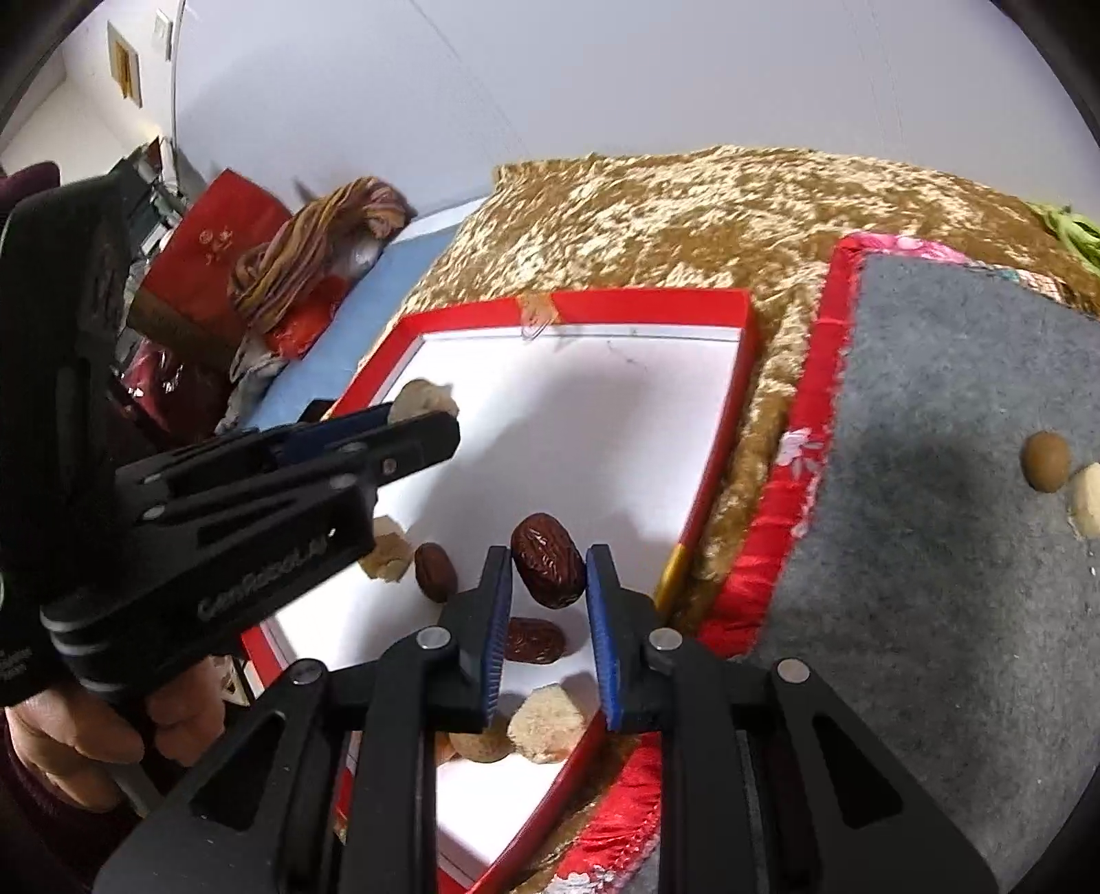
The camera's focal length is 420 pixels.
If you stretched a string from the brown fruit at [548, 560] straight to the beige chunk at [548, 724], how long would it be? That's roughly 0.05 metres.
